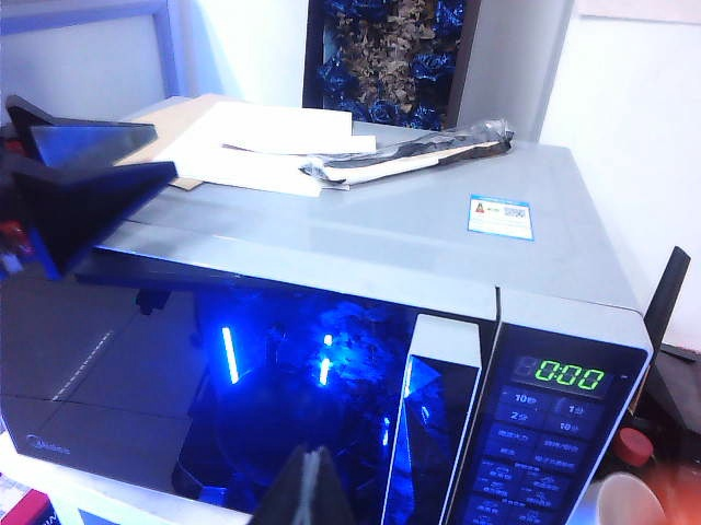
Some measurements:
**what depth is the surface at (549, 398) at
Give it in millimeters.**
roughly 284 millimeters

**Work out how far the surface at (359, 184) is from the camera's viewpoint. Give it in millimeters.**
roughly 398 millimeters

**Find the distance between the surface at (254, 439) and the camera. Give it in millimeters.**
roughly 348 millimeters

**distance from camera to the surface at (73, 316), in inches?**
roughly 13 inches

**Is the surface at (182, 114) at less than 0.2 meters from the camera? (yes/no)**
no

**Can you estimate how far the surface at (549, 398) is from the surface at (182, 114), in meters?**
roughly 0.43 meters

